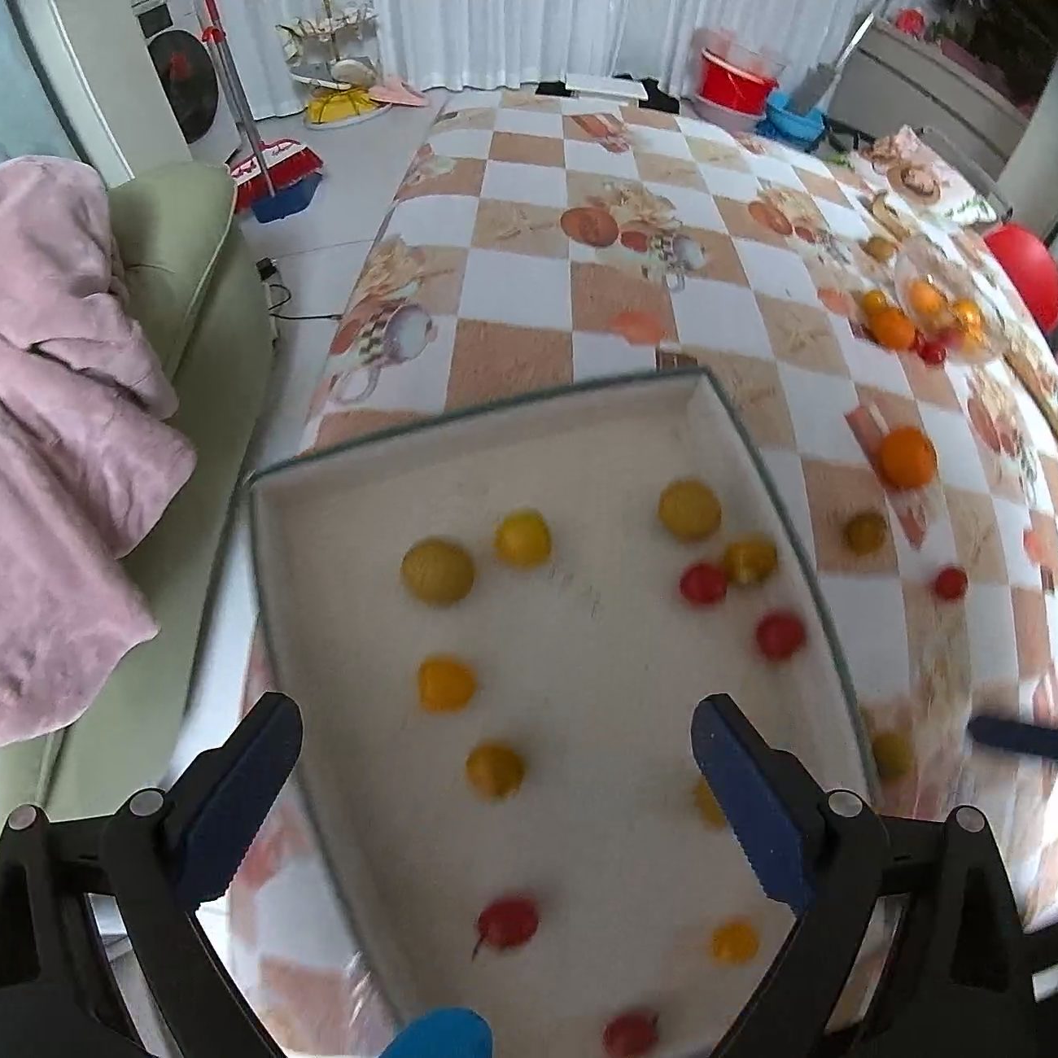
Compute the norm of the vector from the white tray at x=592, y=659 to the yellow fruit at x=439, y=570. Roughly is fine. 0.07 m
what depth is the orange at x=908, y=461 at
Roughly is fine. 0.20 m
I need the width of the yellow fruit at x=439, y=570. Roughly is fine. 0.03 m
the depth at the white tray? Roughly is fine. 0.19 m
